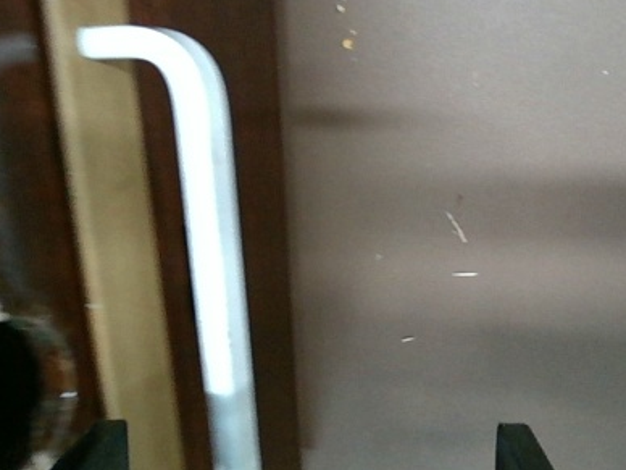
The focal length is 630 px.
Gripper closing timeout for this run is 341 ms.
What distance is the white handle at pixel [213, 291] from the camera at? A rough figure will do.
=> 16cm.
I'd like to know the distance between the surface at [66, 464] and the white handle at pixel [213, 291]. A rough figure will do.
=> 5cm.
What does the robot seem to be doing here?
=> It looks like it's moving in on a handle, probably to grab it and pull something open.
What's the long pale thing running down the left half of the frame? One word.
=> Handle
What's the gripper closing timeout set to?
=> The gripper closing timeout is 341 ms.
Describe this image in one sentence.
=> A wrist camera closeup shows a pale, bent metal handle against dark brown and tan strips, with a greyish surface dotted with small light flecks to the right and dark gripper tips at the bottom edge.
